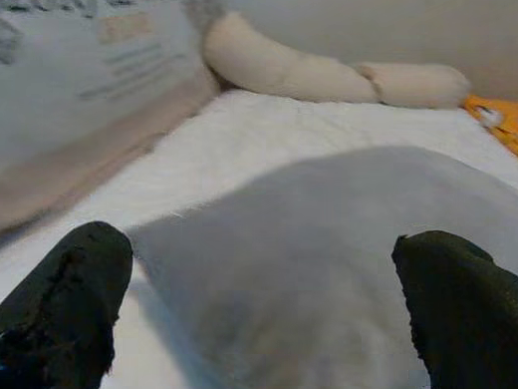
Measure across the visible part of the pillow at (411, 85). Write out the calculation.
Actual span: about 25.3 cm
Edges: (372, 84), (470, 87)
Apparent span = sqrt((470 - 372)^2 + (87 - 84)^2) = 98 px
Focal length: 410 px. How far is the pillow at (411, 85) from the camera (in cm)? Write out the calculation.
Depth = focal length * actual span / apparent span = 410 * 25.3 / 98 = 105.8 cm
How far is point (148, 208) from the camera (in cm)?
56.7
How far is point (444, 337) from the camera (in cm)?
8.2
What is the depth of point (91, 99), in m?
0.644
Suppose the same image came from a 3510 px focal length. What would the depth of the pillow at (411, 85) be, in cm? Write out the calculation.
Depth = focal length * actual span / apparent span = 3510 * 25.3 / 98 = 906.2 cm
